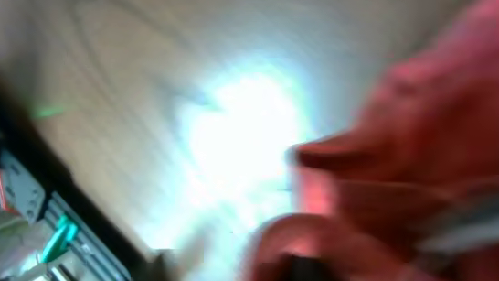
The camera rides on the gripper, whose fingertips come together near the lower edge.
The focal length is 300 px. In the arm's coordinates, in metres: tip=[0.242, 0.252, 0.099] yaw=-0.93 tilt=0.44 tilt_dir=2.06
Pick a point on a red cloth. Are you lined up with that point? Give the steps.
Red cloth: pixel (449, 118)
Spot straight below the gripper: (305, 160)
Gap right in the image ≈ 0.061 m
Gap up in the image ≈ 0.042 m
Image right, in the arm's axes = (cos(yaw), sin(yaw)) = (cos(-0.93), sin(-0.93)) = (0.598, -0.802)
Image up, in the arm's axes = (-sin(yaw), cos(yaw)) = (0.802, 0.598)
Move = gap right · image right + gap up · image up = 0.061 · (0.598, -0.802) + 0.042 · (0.802, 0.598) = (0.070, -0.024) m
Goal = tip + move = (0.242, 0.252) + (0.070, -0.024) = (0.312, 0.228) m
Length of the move = √(0.070² + (-0.024)²) = 0.074 m
Lined up (within 0.02 m)? 0.074 ≥ 0.02, so no
